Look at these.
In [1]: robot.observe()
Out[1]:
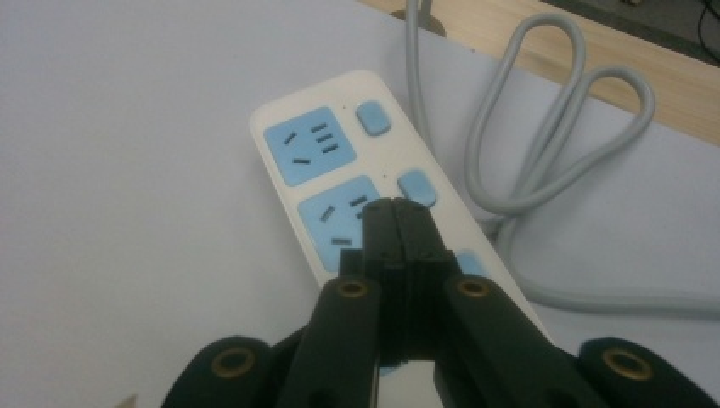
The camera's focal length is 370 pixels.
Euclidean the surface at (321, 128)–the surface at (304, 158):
1.8 centimeters.
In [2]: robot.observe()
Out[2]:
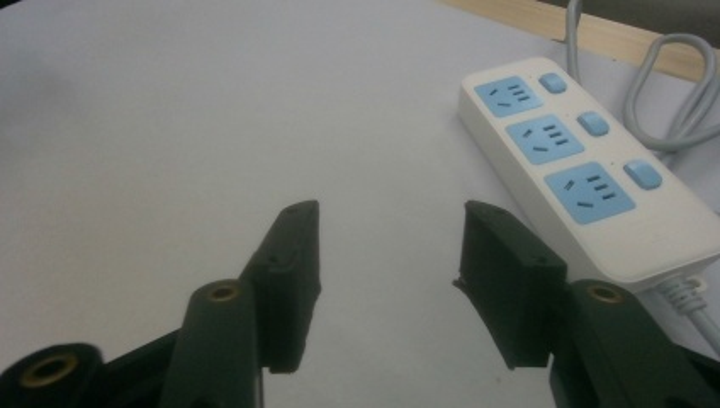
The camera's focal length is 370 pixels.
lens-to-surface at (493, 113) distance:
23.7 centimeters.
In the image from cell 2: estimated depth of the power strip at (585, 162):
20.6 centimeters.
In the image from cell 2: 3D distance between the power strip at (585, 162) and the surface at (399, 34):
21.5 centimeters.
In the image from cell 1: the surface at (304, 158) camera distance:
17.0 centimeters.
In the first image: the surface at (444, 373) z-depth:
7.4 centimeters.
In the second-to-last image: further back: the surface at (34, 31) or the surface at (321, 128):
The surface at (34, 31).
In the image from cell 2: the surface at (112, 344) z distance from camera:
19.9 centimeters.
